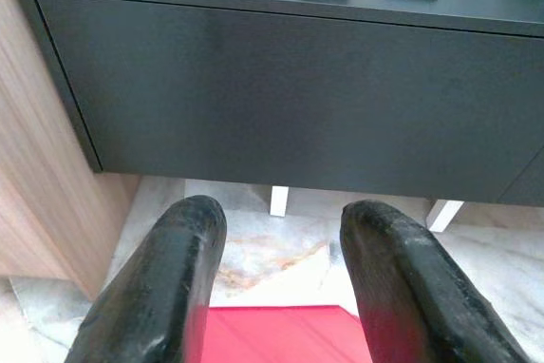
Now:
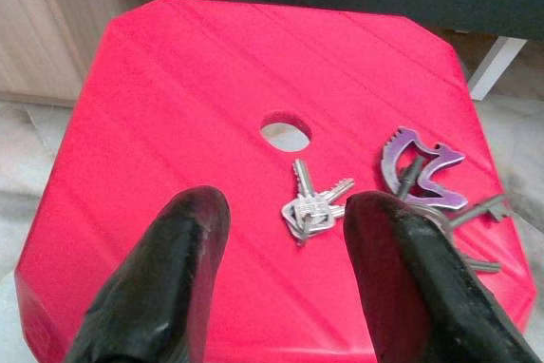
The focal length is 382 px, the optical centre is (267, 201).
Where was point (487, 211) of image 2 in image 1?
out of view
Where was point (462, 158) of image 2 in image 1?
out of view
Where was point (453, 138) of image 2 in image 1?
out of view
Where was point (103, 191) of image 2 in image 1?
out of view
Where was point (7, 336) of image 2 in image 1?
out of view
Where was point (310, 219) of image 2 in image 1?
out of view
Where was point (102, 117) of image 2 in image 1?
out of view
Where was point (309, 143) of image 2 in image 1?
out of view
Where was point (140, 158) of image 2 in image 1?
out of view
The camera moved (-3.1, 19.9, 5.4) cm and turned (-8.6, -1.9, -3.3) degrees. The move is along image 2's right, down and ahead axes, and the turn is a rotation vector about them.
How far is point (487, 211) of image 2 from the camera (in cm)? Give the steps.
In image 1: out of view, so can't triangulate
Depth ≈ 20.7 cm
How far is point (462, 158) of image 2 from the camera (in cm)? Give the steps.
In image 1: out of view, so can't triangulate
Depth ≈ 22.7 cm
